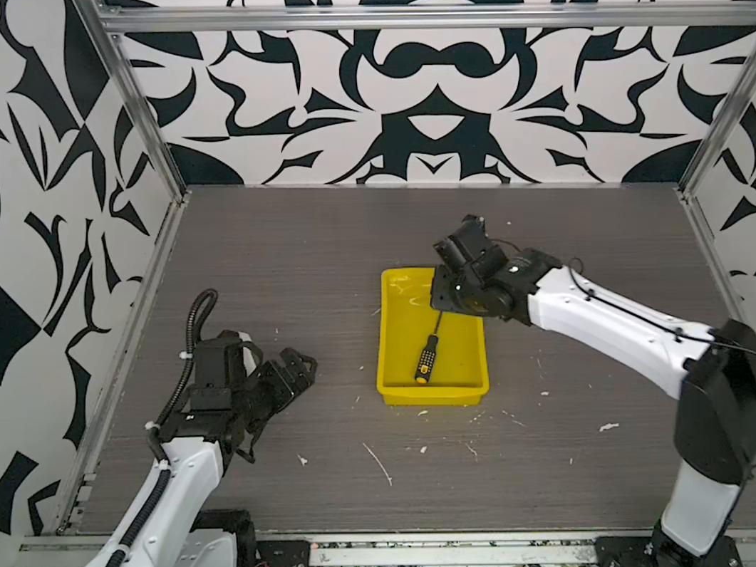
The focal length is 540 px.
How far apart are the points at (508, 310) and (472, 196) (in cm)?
67.2
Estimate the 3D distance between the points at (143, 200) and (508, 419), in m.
0.832
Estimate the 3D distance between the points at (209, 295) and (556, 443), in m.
0.587
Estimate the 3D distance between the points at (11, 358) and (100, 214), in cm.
31.2
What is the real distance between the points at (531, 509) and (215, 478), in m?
0.472
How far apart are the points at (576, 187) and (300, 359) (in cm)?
77.5
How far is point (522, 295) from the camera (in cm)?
60.5
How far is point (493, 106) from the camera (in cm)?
112.7
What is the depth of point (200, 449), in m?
0.575
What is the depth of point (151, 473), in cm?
54.7
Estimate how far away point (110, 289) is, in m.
1.024
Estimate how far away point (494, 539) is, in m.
0.787
